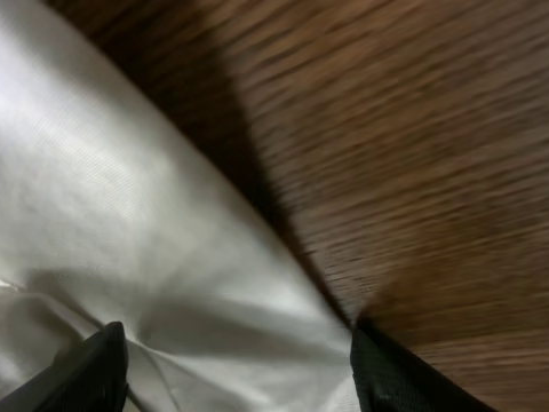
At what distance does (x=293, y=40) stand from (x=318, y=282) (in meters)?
0.057

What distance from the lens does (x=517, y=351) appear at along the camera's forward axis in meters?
0.088

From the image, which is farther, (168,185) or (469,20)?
(168,185)

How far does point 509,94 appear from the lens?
6.7 cm

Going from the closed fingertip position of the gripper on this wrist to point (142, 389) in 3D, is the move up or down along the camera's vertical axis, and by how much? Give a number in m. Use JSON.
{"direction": "down", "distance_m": 0.030}

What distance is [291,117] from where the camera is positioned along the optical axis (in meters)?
0.079

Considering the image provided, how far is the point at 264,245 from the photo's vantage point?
8.8 centimetres

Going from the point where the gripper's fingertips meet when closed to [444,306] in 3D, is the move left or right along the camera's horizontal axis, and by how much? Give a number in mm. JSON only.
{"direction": "right", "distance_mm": 46}

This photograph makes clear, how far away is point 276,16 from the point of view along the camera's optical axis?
0.235 ft

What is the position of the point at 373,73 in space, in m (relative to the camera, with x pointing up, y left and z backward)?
(0.025, -0.019, -0.072)

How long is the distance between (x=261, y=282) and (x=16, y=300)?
7.0cm

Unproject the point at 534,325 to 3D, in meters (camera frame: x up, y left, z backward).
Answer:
(-0.026, -0.057, -0.085)

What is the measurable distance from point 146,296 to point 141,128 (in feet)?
0.160

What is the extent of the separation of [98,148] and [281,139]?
43 mm

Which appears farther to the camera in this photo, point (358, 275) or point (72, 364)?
point (358, 275)

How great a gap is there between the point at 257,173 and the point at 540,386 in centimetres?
8.3

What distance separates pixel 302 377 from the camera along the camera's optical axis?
104 mm

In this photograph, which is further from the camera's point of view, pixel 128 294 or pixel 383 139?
pixel 128 294

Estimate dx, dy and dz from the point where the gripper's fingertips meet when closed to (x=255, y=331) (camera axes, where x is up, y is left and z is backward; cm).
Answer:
(0.1, -0.2, -0.6)

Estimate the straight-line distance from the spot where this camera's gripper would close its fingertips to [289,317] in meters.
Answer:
0.012

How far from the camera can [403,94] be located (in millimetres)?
72

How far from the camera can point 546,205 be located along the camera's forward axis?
0.074 m

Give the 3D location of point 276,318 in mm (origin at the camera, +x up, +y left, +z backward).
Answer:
(-29, 0, -96)

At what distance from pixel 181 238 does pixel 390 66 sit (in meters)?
0.060

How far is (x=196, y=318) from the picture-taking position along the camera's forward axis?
0.102 metres
